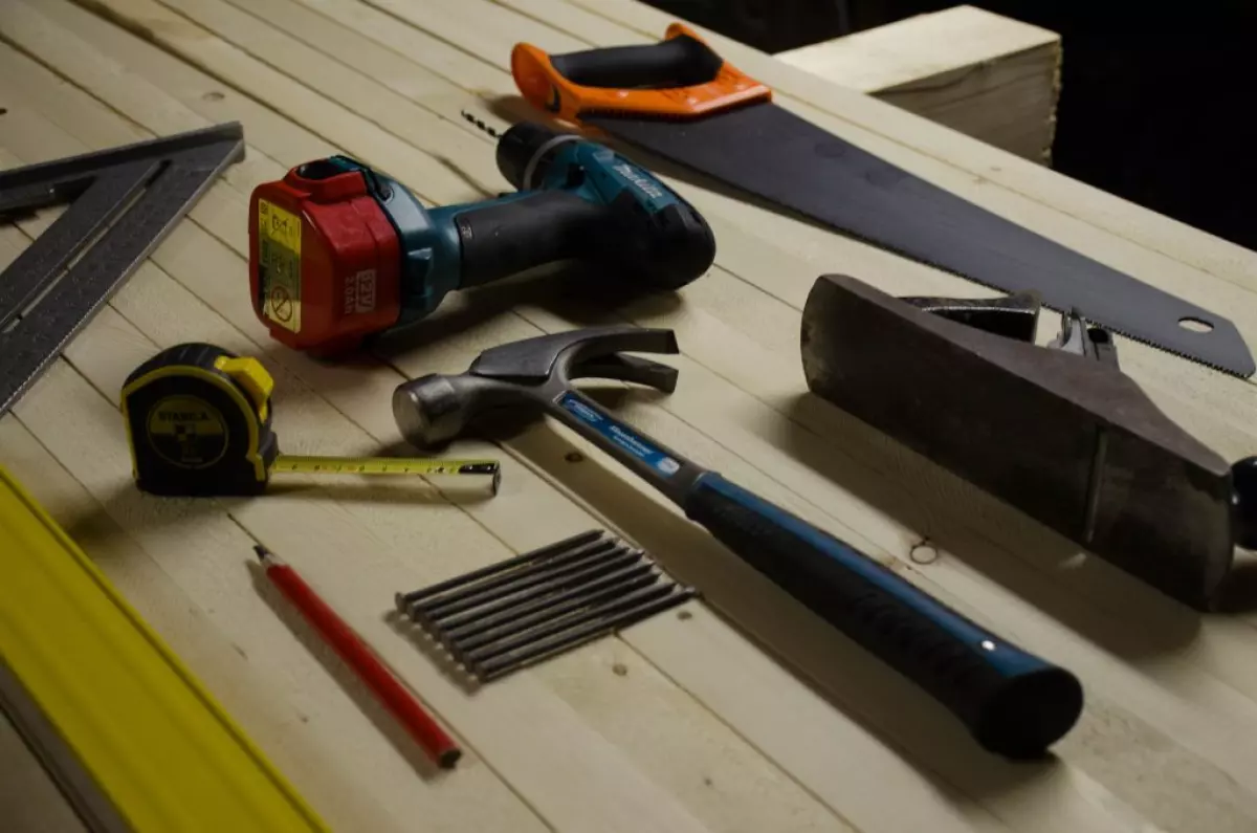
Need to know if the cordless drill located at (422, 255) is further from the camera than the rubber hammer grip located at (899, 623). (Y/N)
Y.
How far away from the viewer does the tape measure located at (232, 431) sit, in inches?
The camera is 35 in from the tape measure located at (232, 431).
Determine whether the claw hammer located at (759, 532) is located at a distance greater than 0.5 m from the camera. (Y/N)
Y.
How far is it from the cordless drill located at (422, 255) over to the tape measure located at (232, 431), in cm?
Estimated: 15 cm.
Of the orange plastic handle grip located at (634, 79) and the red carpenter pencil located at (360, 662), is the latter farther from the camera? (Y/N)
N.
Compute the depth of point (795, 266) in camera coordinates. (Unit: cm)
The camera is 112 cm from point (795, 266).
